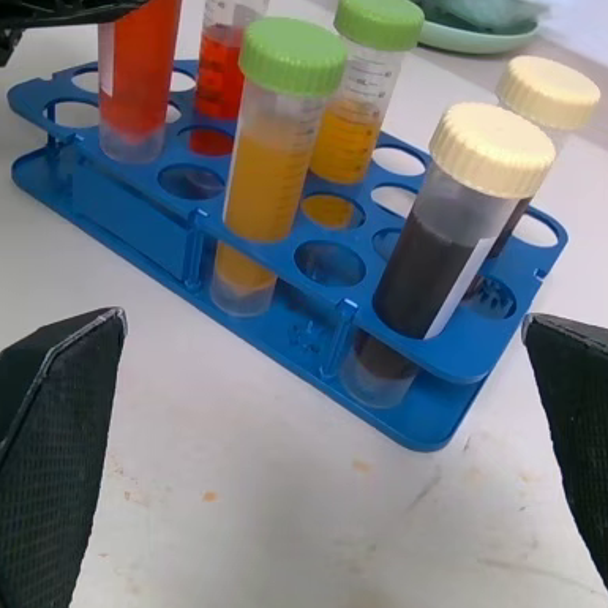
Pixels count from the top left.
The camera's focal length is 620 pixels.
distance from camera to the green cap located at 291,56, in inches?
The estimated depth of the green cap located at 291,56 from the camera is 7.3 in.
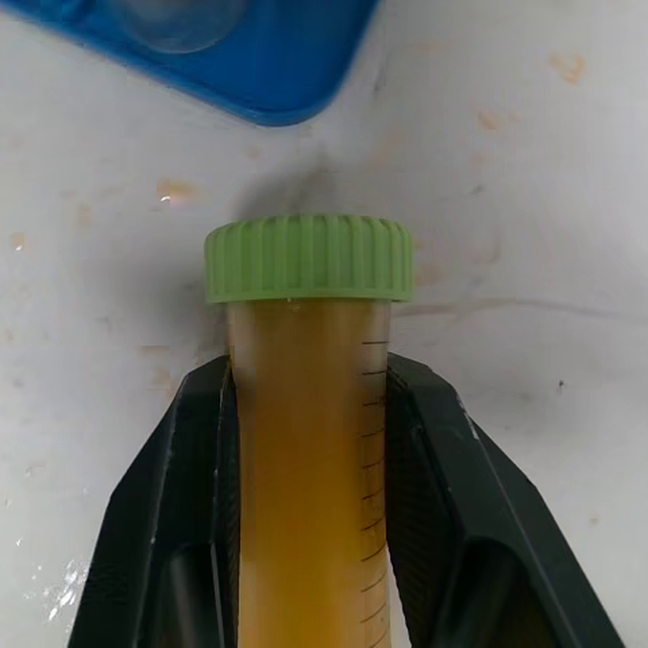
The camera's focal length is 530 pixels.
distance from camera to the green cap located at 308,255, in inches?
The estimated depth of the green cap located at 308,255 from the camera is 3.1 in.
